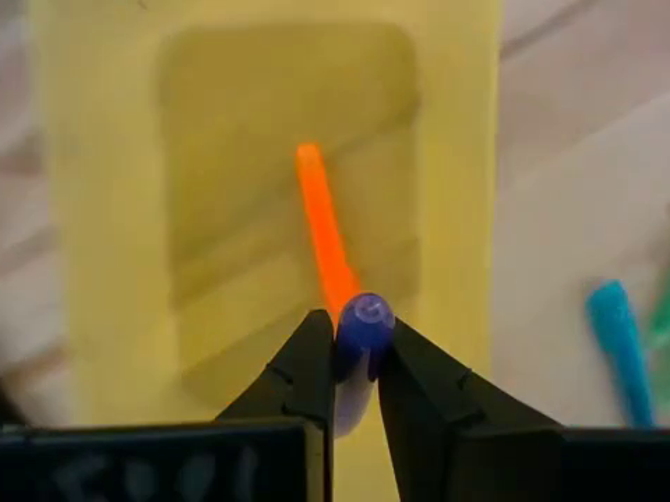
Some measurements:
Question: From the camera, how far is point (88, 446)? Roughly is fine.
Answer: 34 millimetres

Question: From the camera, how far is the blue marker located at (366, 321)? Roughly is fine.
Answer: 89 millimetres

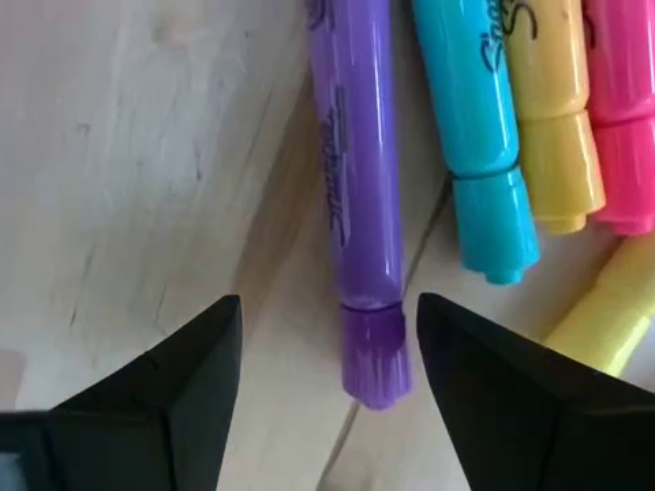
Question: From the camera, how far is point (249, 367)? Roughly is fine.
Answer: 118 millimetres

Question: From the camera, how far is the purple marker located at (356, 205)? Roughly is fine.
Answer: 99 millimetres

